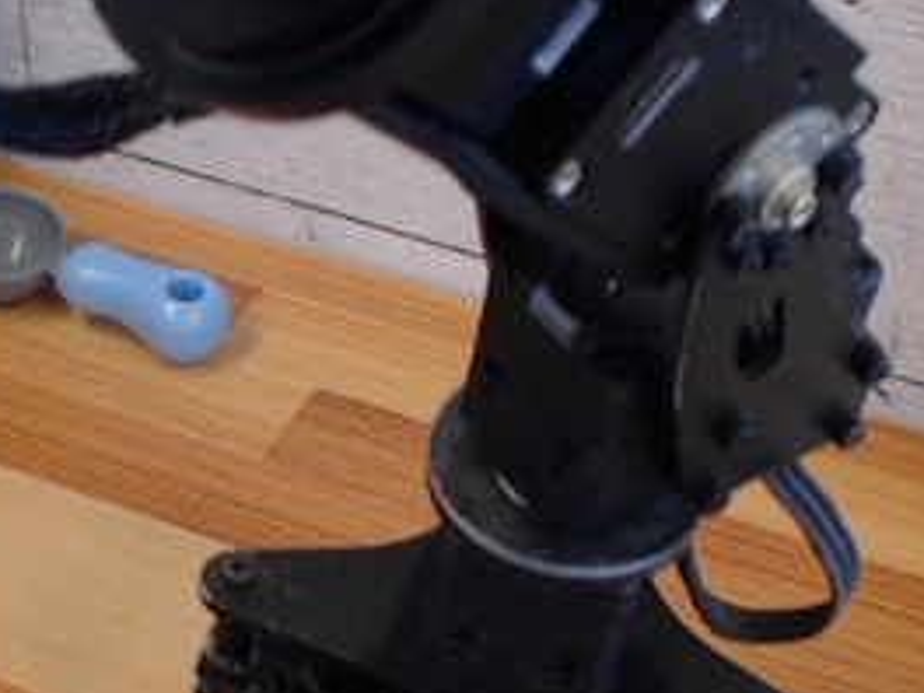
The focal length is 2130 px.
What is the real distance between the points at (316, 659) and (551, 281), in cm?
9.2
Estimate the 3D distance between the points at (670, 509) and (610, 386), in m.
0.034
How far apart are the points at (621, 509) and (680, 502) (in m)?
0.013
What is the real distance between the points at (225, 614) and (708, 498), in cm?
8.7
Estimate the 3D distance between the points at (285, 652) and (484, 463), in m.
0.061
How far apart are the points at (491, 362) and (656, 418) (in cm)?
2.5
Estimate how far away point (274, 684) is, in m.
0.341
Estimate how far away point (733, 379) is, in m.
0.261
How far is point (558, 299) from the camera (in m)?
0.267
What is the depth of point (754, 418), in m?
0.271
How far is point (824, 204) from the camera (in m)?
0.244
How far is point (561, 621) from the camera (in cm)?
30.6
